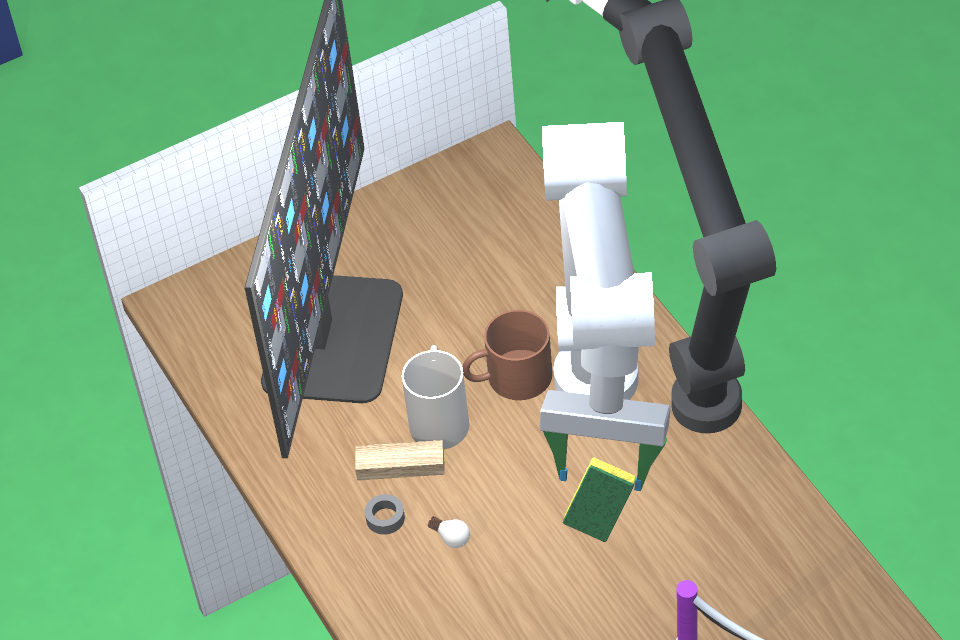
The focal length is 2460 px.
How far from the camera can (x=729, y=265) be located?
294.6 centimetres

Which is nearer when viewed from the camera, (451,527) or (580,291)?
(580,291)

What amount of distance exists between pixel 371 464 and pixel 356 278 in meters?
0.343

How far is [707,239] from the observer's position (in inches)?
116.65

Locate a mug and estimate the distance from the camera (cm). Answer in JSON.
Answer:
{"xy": [435, 397], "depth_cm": 323.4}

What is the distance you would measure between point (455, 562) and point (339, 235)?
1.686ft

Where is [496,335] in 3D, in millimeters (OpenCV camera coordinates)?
(23, 21, 3373)

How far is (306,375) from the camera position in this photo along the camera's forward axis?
10.769 ft

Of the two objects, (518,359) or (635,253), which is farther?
(635,253)

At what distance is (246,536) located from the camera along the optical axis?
407.7 centimetres

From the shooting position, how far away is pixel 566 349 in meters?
3.258

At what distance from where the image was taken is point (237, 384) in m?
3.417

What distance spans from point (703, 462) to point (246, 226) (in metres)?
0.771

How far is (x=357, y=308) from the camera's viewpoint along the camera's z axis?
136.89 inches

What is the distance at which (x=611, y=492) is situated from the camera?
2.984 meters

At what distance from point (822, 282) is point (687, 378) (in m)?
1.376

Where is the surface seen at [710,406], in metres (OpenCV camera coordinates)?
(0.308, 0.116, 3.290)

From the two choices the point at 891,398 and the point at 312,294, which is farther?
the point at 891,398
